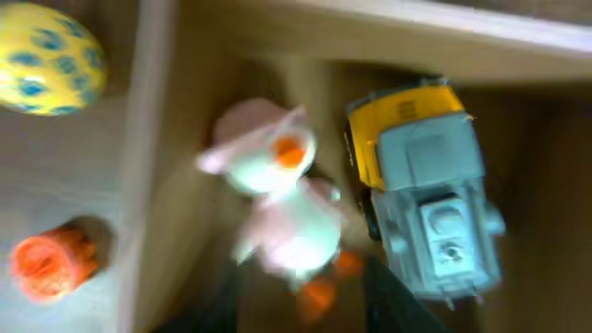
Prompt: longest dimension the yellow-and-grey truck at (430, 186)
Response: Roughly 0.102 metres.

Prompt: Let's figure out how wide the yellow-and-grey truck at (430, 186) is.
Response: Roughly 0.063 metres.

Prompt: I'd like to know which is nearer the camera: the orange ball at (55, 262) or the white duck toy at (278, 213).
Response: The white duck toy.

Prompt: Based on this photo, what's the distance between the white duck toy at (278, 213) and the yellow-and-grey truck at (430, 186)?
Response: Roughly 0.077 metres.

